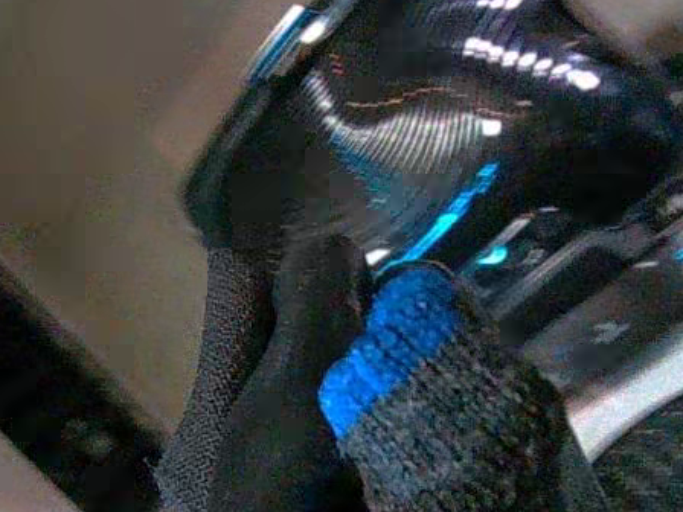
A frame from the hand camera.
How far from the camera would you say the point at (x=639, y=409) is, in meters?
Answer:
roughly 0.571 m
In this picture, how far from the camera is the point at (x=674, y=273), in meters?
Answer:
roughly 0.498 m
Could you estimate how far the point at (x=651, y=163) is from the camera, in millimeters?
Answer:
roughly 484 mm
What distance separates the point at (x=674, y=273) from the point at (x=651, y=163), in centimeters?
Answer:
roughly 9.0 cm
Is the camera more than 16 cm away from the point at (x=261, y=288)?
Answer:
no
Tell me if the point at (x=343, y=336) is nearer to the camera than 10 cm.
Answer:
yes
